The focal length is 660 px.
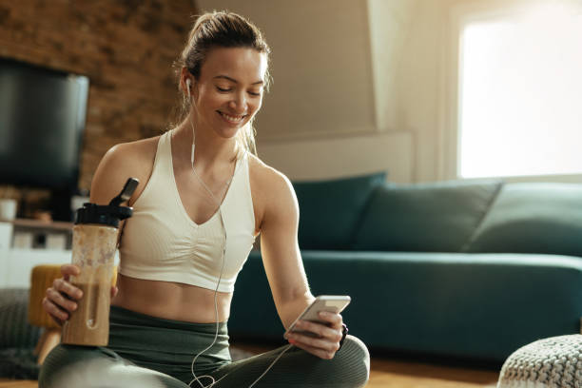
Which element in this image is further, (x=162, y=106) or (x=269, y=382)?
(x=162, y=106)

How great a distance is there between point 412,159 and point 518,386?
282cm

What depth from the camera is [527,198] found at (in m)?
3.19

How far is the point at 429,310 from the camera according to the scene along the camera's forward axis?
109 inches

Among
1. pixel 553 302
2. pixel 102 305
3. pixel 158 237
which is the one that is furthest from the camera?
pixel 553 302

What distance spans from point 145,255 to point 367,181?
2640mm

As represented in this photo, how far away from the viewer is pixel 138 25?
16.6 feet

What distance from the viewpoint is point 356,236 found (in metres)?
3.64

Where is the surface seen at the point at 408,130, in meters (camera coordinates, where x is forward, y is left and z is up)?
(4.27, -0.76, 0.41)

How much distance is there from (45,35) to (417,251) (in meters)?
2.94

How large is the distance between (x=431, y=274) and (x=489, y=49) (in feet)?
6.26

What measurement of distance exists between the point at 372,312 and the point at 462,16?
218 centimetres

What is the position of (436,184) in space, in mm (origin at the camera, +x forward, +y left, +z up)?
(3535, -784, 48)

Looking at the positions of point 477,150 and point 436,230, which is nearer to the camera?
point 436,230

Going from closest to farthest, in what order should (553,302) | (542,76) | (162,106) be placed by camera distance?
(553,302), (542,76), (162,106)

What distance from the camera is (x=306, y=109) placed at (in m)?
4.57

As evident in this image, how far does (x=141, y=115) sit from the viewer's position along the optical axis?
16.7ft

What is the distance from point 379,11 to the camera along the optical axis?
4.09 m

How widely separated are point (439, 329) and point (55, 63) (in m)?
3.26

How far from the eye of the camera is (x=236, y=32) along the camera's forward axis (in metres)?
1.31

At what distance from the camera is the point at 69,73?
462 centimetres

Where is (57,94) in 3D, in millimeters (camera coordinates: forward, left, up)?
(4543, 1611, 686)

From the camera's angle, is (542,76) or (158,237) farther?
(542,76)
